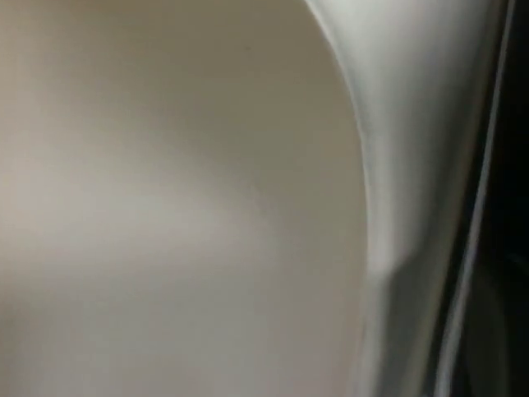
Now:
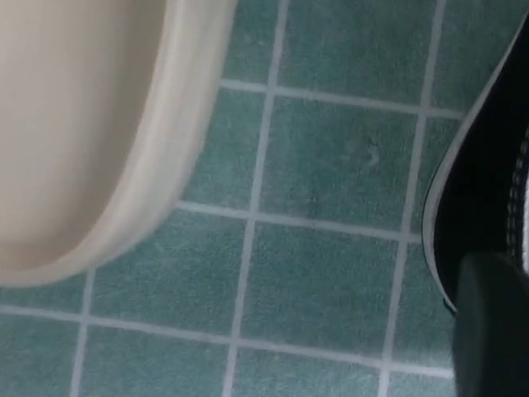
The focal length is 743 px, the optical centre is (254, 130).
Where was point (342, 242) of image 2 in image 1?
out of view
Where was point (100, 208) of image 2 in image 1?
out of view
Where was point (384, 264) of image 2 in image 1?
out of view
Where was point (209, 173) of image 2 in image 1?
out of view
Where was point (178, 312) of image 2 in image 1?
out of view
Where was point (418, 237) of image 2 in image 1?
out of view
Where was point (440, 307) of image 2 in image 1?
on the gripper
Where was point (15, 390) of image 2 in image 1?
out of view
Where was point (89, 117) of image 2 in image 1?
out of view
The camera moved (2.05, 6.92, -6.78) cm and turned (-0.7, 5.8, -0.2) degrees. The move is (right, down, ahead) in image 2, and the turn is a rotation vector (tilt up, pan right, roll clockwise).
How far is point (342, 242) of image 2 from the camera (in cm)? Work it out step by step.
Same point in image 1: out of view, so can't triangulate
Depth ≈ 23.5 cm
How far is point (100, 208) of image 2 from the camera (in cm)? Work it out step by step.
Same point in image 1: out of view, so can't triangulate
Depth ≈ 21.0 cm
